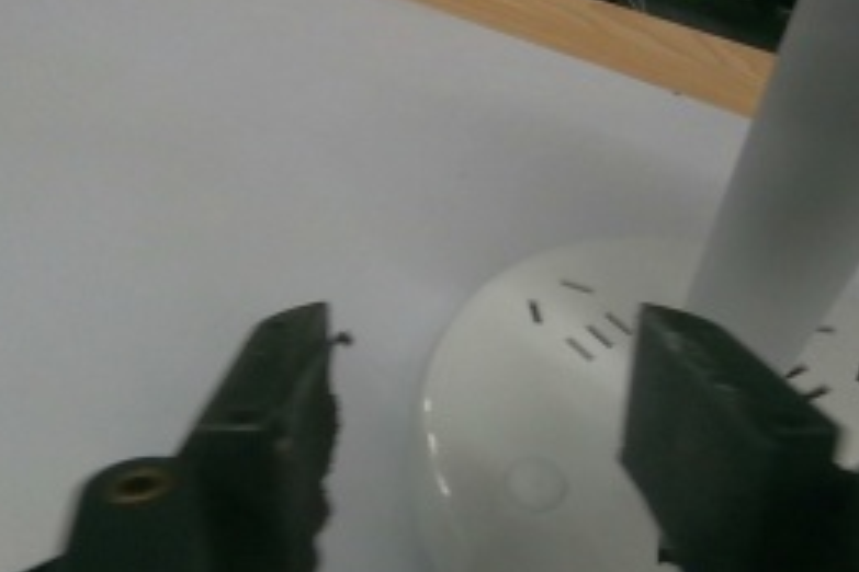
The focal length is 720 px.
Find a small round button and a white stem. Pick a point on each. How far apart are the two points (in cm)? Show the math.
Small round button: pixel (531, 481), depth ≈ 14.0 cm
White stem: pixel (850, 113), depth ≈ 8.7 cm
Difference across the image ≈ 6.4 cm
Depth difference = 14.0 - 8.7 = 5.3 cm
Straight-line distance = √(difference across the image² + depth difference²) = √(6.4² + 5.3²) = 8.3 cm
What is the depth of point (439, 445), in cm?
14.6
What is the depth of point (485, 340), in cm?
16.3
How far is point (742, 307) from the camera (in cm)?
10.9
